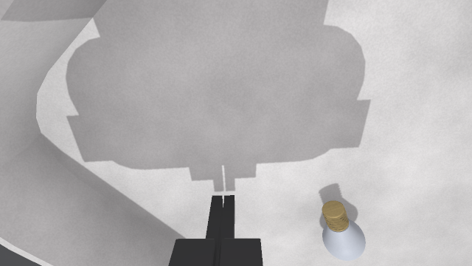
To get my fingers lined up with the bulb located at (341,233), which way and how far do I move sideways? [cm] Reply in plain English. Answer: The TCP must translate sideways to align with the bulb located at (341,233), by 6.4 centimetres right.
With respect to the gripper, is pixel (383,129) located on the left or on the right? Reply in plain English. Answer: Relative to my fingers, pixel (383,129) is on my right.
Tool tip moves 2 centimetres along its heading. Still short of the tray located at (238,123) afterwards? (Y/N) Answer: N
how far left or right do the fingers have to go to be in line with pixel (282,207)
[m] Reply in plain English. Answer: Measured sideways from the fingers, the position of pixel (282,207) is 0.034 metres right.
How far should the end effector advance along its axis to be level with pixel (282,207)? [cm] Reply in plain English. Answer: Along the tool axis, pixel (282,207) sits beyond the tool tip by 1.2 centimetres.
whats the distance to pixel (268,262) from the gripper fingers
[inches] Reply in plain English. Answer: From the fingertips, the distance to pixel (268,262) comes to 2.9 inches.
